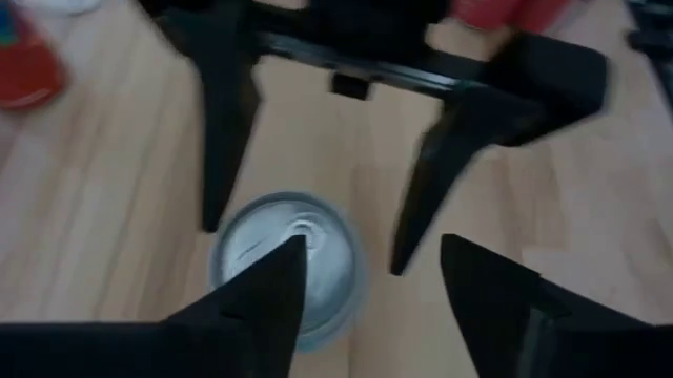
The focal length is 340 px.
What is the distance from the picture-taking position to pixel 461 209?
0.278m

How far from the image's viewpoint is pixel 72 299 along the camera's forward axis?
0.706ft

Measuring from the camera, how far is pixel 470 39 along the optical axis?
1.160 feet

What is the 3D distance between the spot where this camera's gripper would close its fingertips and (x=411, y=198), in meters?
0.040

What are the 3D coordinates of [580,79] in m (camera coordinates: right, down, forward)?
(0.084, -0.039, 0.117)

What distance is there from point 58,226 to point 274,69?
8.03 inches

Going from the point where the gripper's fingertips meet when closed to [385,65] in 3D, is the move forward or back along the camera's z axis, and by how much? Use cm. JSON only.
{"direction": "forward", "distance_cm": 3.0}

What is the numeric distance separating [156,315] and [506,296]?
221mm

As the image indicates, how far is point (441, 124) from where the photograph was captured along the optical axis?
14.3cm

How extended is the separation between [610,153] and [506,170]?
0.116 metres

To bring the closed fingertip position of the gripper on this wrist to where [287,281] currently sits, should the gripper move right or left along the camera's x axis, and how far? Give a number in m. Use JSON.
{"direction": "left", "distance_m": 0.022}

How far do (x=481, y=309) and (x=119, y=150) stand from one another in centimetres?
27.4

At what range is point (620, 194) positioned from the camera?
1.000ft

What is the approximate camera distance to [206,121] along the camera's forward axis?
12.8cm

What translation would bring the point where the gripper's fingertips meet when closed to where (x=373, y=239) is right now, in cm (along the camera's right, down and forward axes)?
(1.6, 1.7, 14.8)

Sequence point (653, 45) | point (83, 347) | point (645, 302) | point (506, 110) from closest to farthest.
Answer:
point (83, 347) < point (506, 110) < point (645, 302) < point (653, 45)

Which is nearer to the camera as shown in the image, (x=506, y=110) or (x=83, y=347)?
(x=83, y=347)

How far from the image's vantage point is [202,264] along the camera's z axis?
0.769 ft

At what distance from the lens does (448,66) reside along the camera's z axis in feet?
0.465

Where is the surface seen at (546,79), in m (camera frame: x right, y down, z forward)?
(0.071, -0.039, 0.116)

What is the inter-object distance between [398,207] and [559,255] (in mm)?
138

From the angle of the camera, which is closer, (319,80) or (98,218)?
(98,218)

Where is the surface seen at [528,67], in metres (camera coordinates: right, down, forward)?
(0.066, -0.043, 0.117)

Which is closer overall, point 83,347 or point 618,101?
point 83,347

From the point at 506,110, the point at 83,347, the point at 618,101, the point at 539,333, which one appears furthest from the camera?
the point at 618,101

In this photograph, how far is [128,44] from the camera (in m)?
0.295

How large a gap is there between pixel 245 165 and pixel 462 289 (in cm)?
21.2
